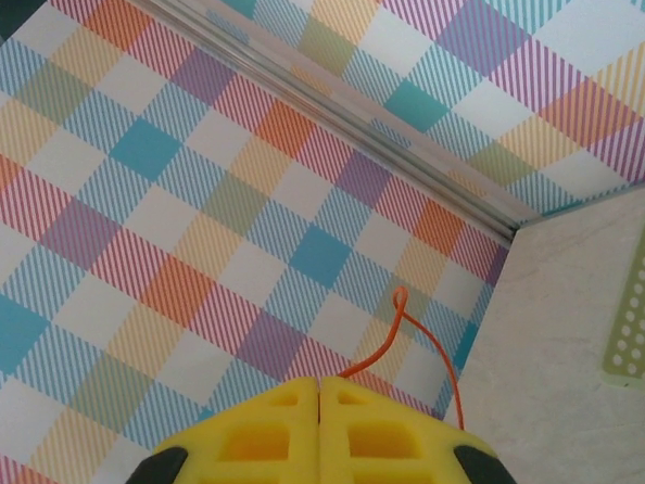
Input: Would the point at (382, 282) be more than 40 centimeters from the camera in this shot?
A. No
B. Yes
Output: B
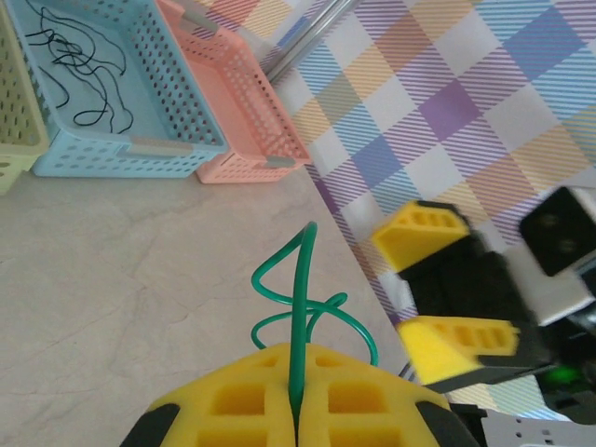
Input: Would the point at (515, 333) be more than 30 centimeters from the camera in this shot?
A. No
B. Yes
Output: A
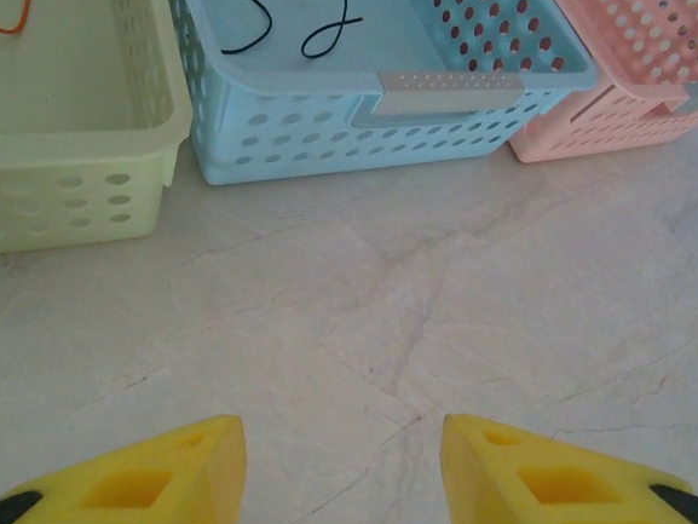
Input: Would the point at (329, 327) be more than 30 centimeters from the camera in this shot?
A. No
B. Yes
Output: A
